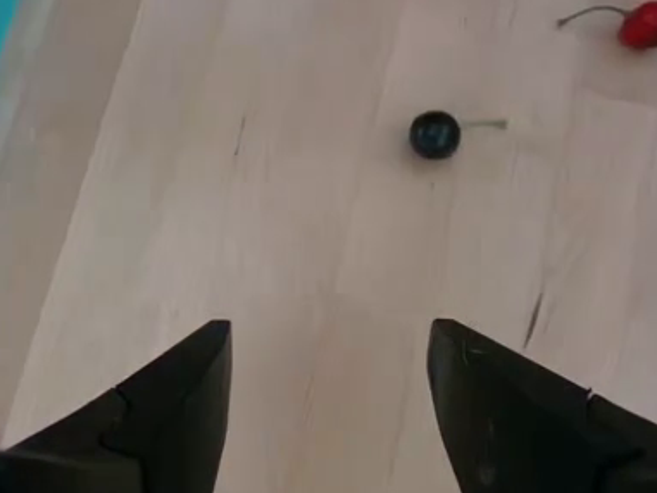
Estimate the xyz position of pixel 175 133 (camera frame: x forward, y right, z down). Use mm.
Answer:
(288, -81, -60)

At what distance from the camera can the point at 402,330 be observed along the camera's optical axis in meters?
0.282

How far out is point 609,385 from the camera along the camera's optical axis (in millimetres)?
287

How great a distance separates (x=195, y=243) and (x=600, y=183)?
21.0 centimetres

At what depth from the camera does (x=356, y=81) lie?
0.989 ft

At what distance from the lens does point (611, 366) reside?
0.288 meters

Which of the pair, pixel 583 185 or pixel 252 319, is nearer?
pixel 252 319

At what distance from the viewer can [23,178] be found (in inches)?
10.89

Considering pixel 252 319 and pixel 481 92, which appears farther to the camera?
pixel 481 92

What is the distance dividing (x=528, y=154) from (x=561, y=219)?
0.038 meters

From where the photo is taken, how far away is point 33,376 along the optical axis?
0.262 meters

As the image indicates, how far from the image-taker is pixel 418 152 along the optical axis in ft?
0.962

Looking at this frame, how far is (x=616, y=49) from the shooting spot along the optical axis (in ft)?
1.038

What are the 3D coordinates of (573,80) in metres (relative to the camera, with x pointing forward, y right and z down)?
(0.311, 0.128, -0.088)

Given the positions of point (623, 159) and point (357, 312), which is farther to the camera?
point (623, 159)

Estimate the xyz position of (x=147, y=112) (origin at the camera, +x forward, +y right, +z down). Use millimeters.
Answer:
(288, -97, -71)

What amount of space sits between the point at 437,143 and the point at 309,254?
8.4 centimetres

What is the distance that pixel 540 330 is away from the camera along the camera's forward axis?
0.945 feet

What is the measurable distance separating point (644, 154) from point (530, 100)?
6.4 cm

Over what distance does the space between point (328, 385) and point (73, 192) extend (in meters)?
0.164

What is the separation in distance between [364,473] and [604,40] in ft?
0.849
